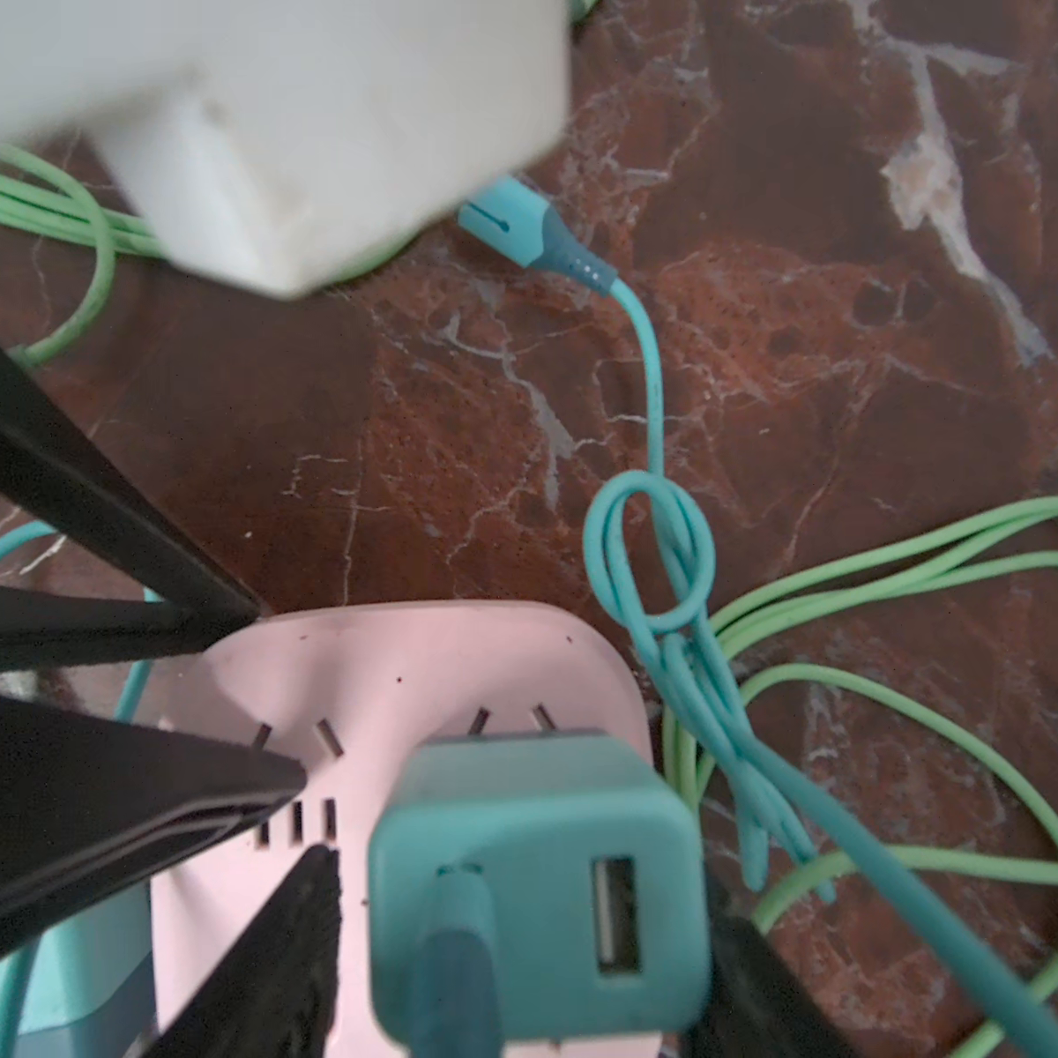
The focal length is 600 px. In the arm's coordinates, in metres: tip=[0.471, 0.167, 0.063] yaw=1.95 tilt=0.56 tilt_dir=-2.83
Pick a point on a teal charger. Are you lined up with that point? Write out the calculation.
Teal charger: at (544, 821)
Where the gripper would land: (476, 774)
Error right in the picture ≈ 0.006 m
Error up in the picture ≈ 0.016 m (measured in the arm's xy plane; from this camera angle, the point appears below the landing spot)
Picture right, in the arm's axes = (cos(yaw), sin(yaw)) = (cos(1.95), sin(1.95)) = (-0.370, 0.929)
Picture up, in the arm's axes = (-sin(yaw), cos(yaw)) = (-0.929, -0.370)
Move = error right × picture right + error up × picture up = 0.006 × (-0.370, 0.929) + 0.016 × (-0.929, -0.370) = (-0.017, 0.000) m
Target = tip + move = (0.471, 0.167) + (-0.017, 0.000) = (0.454, 0.167) m
Length of the move = √((-0.017)² + 0.000²) = 0.017 m
Lined up (within 0.02 m)? 0.017 < 0.02, so yes
